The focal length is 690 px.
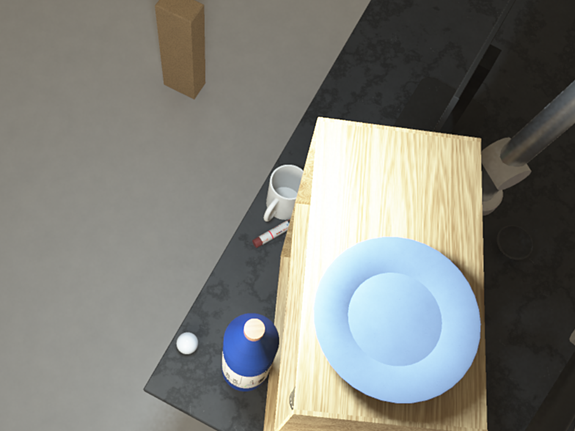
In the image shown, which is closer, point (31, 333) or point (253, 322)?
point (253, 322)

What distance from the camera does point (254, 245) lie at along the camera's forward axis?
1395mm

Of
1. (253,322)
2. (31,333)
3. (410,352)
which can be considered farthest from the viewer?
(31,333)

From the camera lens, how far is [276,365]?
51.39 inches

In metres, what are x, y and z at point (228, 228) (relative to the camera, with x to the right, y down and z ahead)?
(-0.195, 0.042, 2.290)

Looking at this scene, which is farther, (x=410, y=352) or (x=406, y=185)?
(x=406, y=185)

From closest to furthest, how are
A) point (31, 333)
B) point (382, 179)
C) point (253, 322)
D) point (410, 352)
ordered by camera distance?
point (410, 352) < point (382, 179) < point (253, 322) < point (31, 333)

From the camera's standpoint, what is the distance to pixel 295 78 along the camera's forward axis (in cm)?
254.2

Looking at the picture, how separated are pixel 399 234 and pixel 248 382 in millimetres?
476

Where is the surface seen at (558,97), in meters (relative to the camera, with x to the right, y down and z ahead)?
(0.463, -0.201, 1.187)

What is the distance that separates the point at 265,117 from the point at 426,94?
0.982 meters

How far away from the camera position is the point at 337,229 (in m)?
0.844

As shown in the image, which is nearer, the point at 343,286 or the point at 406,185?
the point at 343,286

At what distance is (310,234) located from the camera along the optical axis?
839 millimetres

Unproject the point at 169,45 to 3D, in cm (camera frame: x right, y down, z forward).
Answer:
(-38.1, -54.8, 223.2)

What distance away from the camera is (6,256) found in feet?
7.149

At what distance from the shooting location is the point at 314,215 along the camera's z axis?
0.849 metres

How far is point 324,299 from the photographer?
2.609 feet

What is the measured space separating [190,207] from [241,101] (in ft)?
1.468

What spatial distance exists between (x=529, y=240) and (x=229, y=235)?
108.6cm

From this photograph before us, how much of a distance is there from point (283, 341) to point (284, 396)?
8.1cm

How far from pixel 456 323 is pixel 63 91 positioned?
1.974m

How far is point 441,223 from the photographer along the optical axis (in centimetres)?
86.2
